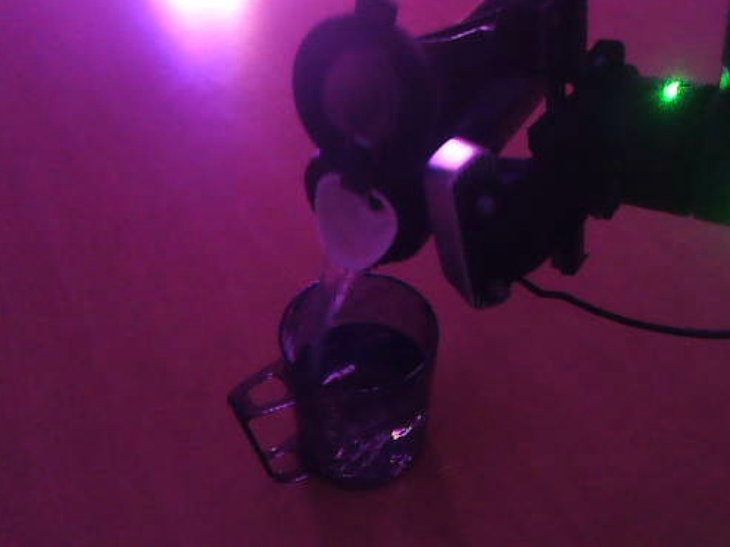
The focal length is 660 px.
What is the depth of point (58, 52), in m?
0.603
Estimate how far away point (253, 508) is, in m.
0.355
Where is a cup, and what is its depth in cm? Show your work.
Location: (353, 368)
Opposite edges: (319, 476), (342, 298)
Apparent span = sqrt((342 - 319)**2 + (476 - 298)**2) = 179 px
Actual span ~ 9.8 cm
Depth = focal length * actual span / apparent span = 660 * 9.8 / 179 = 36.1 cm
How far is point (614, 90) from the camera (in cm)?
28.0
